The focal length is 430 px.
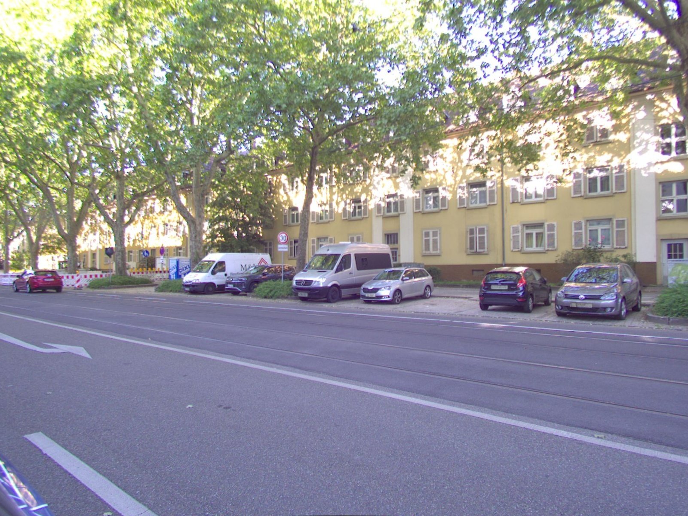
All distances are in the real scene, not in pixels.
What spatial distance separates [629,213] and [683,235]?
2.54 meters

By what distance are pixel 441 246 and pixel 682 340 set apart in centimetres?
2174

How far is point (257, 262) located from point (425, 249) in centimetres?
1173

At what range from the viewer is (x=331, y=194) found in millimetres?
36130

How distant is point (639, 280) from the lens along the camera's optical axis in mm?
13782

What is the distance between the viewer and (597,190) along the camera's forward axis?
24270mm

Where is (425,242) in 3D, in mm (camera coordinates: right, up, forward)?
(5793, 1087, 30483)

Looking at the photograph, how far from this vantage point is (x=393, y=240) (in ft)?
111

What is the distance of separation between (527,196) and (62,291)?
29718mm

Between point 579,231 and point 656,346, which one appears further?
point 579,231

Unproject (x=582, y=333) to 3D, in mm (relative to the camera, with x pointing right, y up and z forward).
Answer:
(4920, -1526, 8865)

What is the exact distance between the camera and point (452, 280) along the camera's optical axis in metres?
29.1

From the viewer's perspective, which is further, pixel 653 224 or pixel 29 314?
pixel 653 224

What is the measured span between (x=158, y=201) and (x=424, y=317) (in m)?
48.2

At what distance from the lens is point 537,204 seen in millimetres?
25817

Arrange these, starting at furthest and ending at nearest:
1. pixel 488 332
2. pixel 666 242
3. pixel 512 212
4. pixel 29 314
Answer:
pixel 512 212
pixel 666 242
pixel 29 314
pixel 488 332

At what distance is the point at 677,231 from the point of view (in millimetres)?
21515

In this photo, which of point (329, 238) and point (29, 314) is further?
point (329, 238)

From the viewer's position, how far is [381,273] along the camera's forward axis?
62.8 ft

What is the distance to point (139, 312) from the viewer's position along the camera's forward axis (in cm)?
1426

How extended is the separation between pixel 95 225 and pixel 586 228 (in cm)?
6479

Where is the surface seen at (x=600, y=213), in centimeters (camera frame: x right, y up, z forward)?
(1423, 237, 2375)

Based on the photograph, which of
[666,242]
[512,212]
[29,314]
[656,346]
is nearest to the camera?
[656,346]
